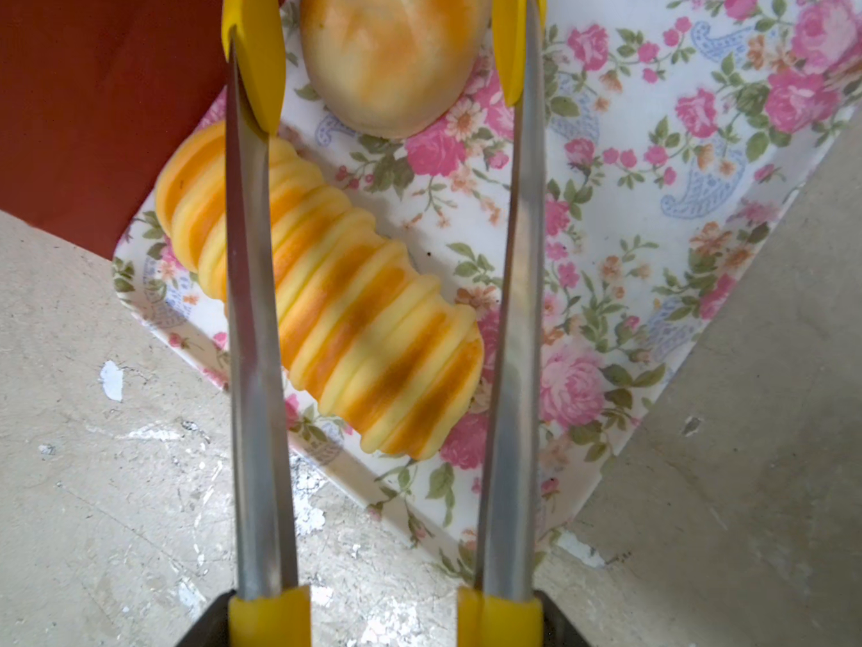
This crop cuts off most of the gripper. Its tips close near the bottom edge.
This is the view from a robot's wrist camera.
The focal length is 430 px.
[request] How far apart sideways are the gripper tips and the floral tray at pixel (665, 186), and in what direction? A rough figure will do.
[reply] Right by 5 in
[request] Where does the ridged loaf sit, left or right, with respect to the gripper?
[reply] Left
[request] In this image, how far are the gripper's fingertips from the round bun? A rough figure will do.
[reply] 6 in
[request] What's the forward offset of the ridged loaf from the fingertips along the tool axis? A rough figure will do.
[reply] 3 in
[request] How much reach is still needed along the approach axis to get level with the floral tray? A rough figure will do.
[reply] 5 in
